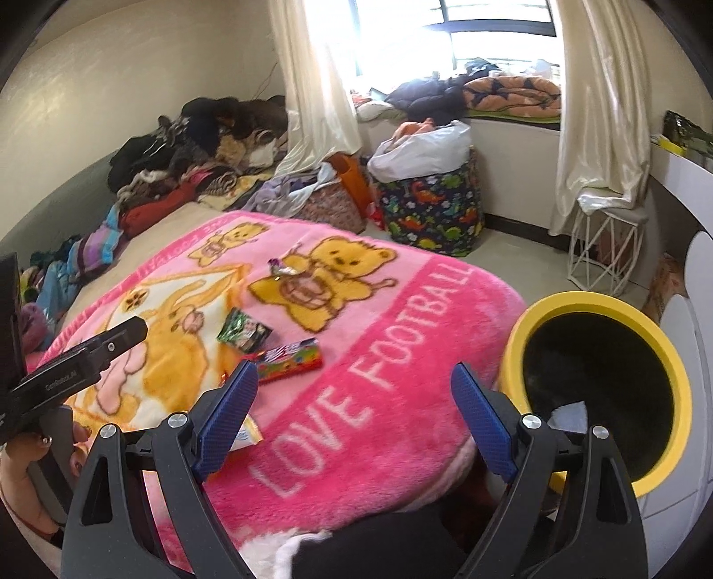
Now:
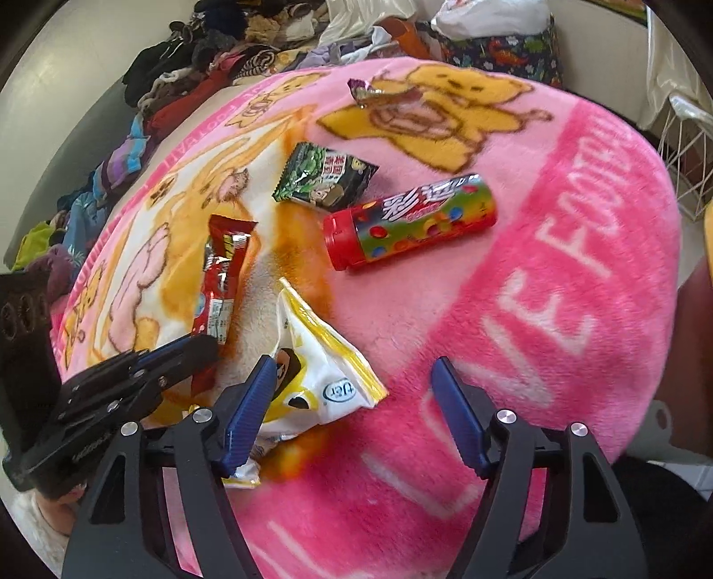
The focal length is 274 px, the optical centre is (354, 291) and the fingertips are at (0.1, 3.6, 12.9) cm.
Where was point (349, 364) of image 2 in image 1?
[247, 424]
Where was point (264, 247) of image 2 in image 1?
[210, 367]
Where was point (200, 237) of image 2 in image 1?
[172, 352]
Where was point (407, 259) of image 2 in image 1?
[276, 381]
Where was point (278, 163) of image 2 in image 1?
[222, 314]
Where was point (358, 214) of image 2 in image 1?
[256, 357]
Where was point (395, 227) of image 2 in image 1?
[270, 365]
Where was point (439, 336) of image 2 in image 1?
[284, 414]
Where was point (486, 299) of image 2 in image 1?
[310, 399]
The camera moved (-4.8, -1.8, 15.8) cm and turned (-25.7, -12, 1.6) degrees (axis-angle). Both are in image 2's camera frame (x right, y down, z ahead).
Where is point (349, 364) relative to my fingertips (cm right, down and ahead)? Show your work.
Match in image 1: (247, 424)
Lens distortion: too large to triangulate
Depth by eye ≈ 10.9 cm
Right of the camera = (x - centre x) · depth / focal length = (349 - 354) · 10.9 / 274 = -0.2 cm
Down from the camera = (y - centre y) · depth / focal length = (364 - 291) · 10.9 / 274 = 2.9 cm
Offset = (right, down, depth) - fingertips = (-0.2, 2.9, 10.9) - (0.1, 3.6, 12.9) = (-0.3, -0.7, -2.0) cm
Between the fingers? maybe
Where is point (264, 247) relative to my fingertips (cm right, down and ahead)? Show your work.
Match in image 1: (210, 367)
Lens distortion: too large to triangulate
Depth by eye ≈ 17.5 cm
Right of the camera ≈ -6.1 cm
Down from the camera ≈ -2.9 cm
Offset = (right, down, depth) - fingertips = (-6.1, -2.9, 17.5) - (0.1, 3.6, 12.9) = (-6.2, -6.5, 4.6) cm
Between the fingers? no
